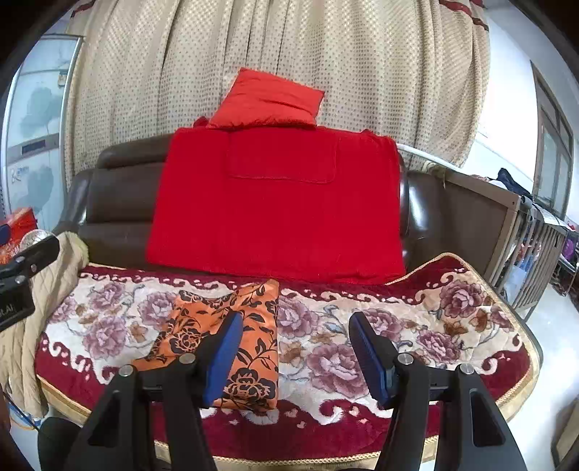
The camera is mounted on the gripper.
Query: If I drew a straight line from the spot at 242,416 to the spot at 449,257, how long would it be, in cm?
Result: 71.4 cm
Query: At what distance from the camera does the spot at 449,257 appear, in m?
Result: 0.595 m
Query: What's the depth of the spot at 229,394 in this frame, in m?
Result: 0.242 m
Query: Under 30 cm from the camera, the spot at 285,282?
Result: No
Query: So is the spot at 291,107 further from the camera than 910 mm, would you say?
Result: No
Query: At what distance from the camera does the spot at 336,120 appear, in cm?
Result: 82.5 cm
